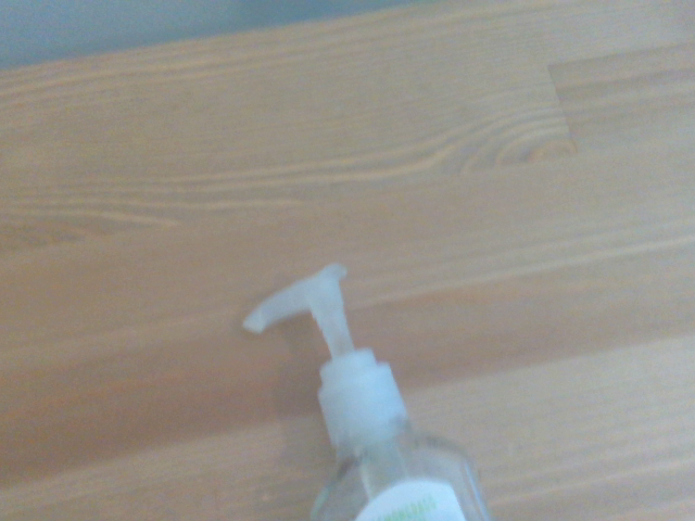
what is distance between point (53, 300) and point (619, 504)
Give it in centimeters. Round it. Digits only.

22

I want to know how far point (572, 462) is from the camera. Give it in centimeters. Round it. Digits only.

23

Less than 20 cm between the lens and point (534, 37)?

No.

